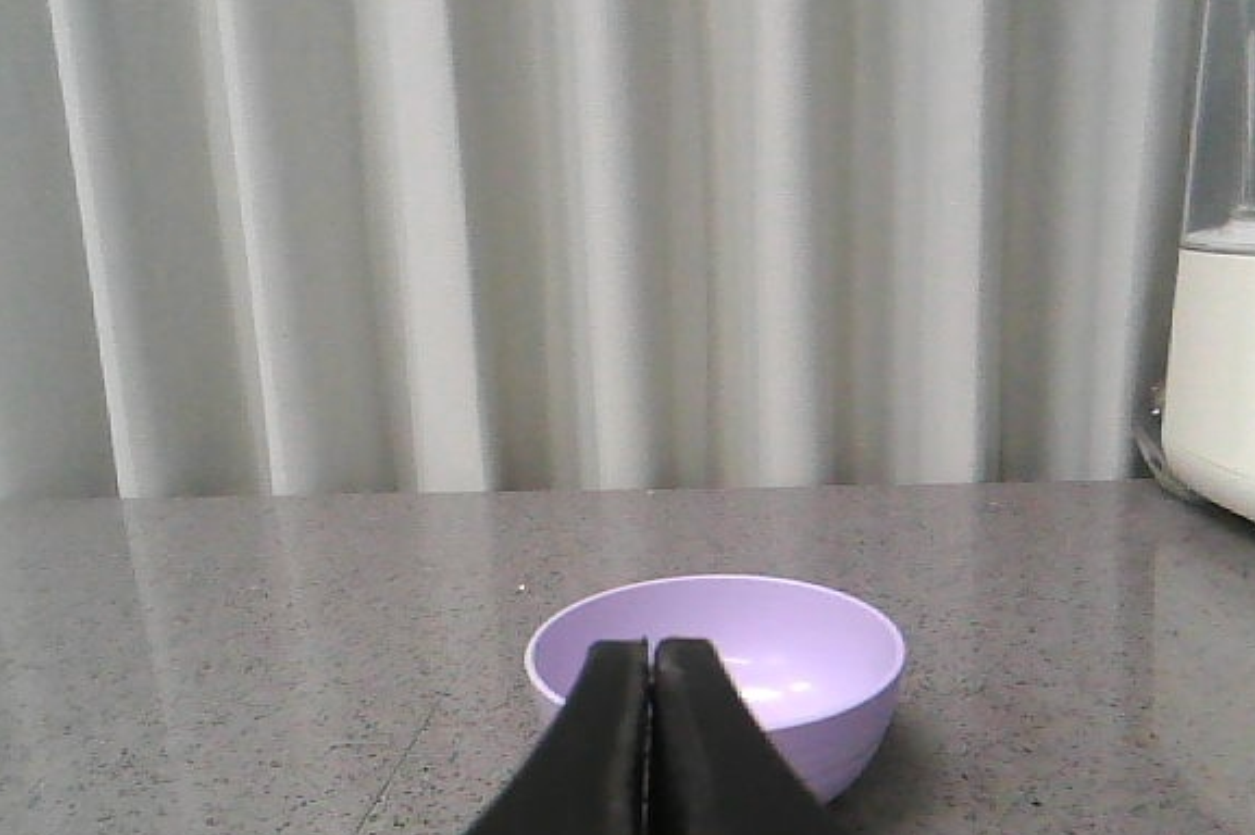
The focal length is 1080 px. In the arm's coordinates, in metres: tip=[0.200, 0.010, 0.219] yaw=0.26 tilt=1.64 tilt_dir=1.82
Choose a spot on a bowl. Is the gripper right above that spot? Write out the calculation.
Bowl: at (812, 657)
Going straight down, the gripper lands: below the image
Offset right in the image ≈ 0.059 m
Offset up in the image ≈ 0.273 m
Image right, in the arm's axes = (cos(yaw), sin(yaw)) = (cos(0.26), sin(0.26)) = (0.966, 0.257)
Image up, in the arm's axes = (-sin(yaw), cos(yaw)) = (-0.257, 0.966)
Move = offset right × image right + offset up × image up = 0.059 × (0.966, 0.257) + 0.273 × (-0.257, 0.966) = (-0.013, 0.279) m
New position = tip + move = (0.200, 0.010) + (-0.013, 0.279) = (0.187, 0.289) m
Distance to move = √((-0.013)² + 0.279²) = 0.279 m
Lined up (within 0.02 m)? 0.279 ≥ 0.02, so no
